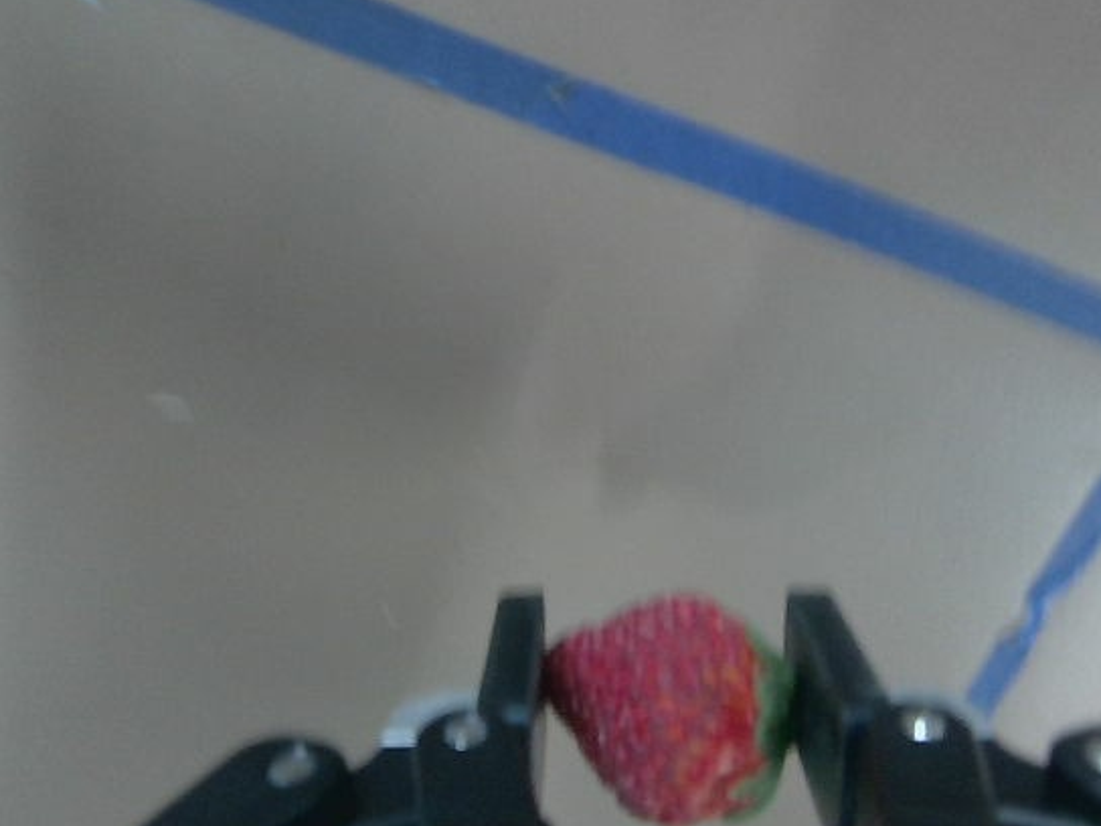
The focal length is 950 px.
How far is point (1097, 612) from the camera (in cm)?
18.5
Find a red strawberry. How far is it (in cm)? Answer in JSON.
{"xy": [670, 693], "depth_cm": 13.4}
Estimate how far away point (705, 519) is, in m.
0.161
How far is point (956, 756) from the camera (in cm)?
10.5
